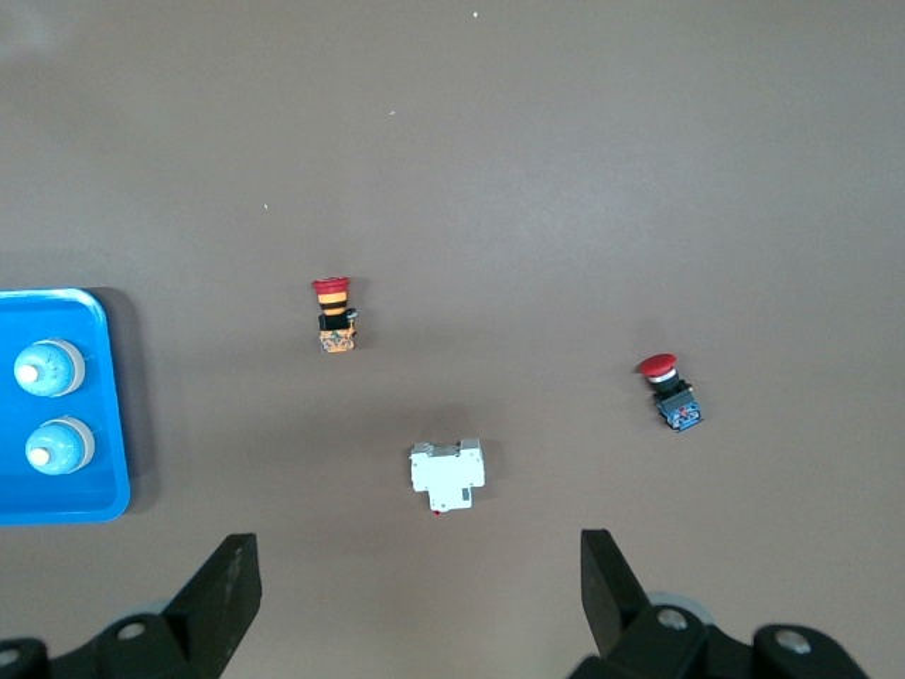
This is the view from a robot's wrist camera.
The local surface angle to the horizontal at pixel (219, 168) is 0°.
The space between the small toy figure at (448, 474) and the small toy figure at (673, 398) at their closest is 18.7 cm.
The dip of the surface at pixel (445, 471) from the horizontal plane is 2°.
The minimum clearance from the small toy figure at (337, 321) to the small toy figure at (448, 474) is 12.6 cm.
